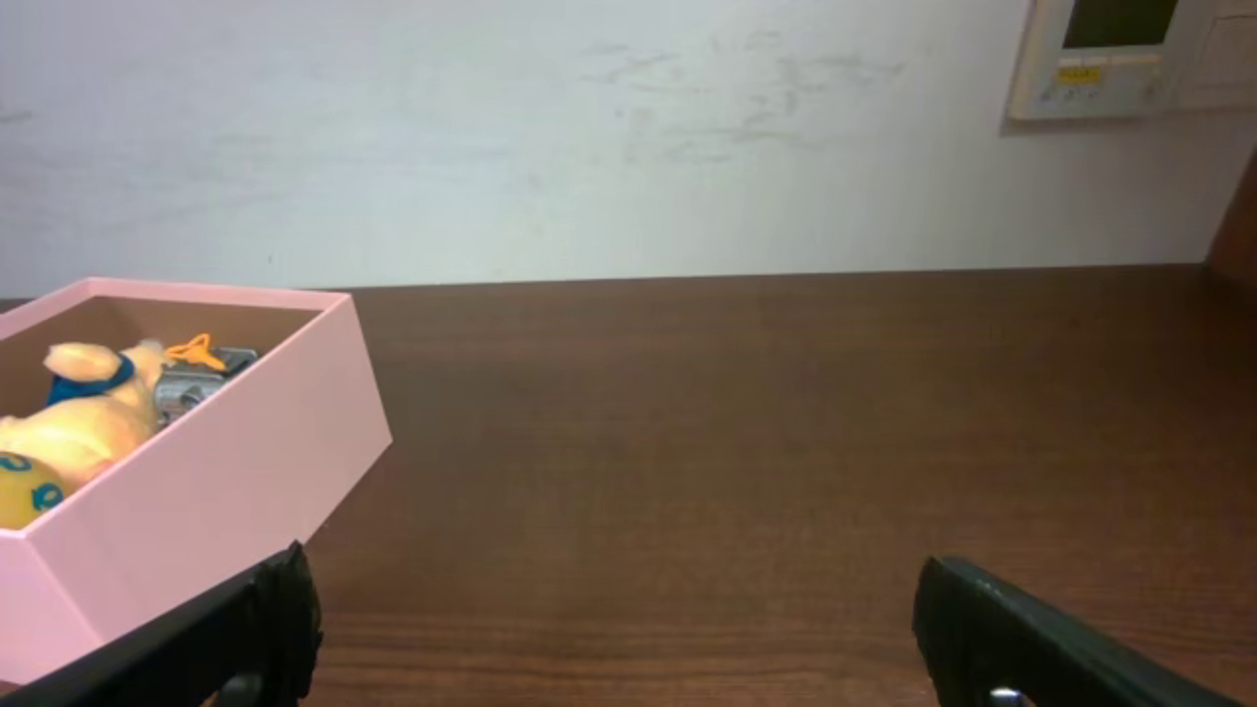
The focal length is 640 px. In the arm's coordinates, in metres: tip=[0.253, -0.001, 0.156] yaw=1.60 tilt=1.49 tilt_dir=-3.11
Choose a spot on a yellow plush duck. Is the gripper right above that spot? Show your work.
Yellow plush duck: at (93, 423)
Going straight down, the gripper lands: below the image
Gap right in the image ≈ -0.283 m
Gap up in the image ≈ 0.203 m
Image right, in the arm's axes = (cos(yaw), sin(yaw)) = (cos(1.60), sin(1.60)) = (-0.029, 1.000)
Image up, in the arm's axes = (-sin(yaw), cos(yaw)) = (-1.000, -0.029)
Move = gap right * image right + gap up * image up = -0.283 * (-0.029, 1.000) + 0.203 * (-1.000, -0.029) = (-0.195, -0.289) m
Goal = tip + move = (0.253, -0.001) + (-0.195, -0.289) = (0.058, -0.290) m
Distance to move = sqrt((-0.195)^2 + (-0.289)^2) = 0.349 m
Lined up (within 0.02 m)? 0.349 >= 0.02, so no
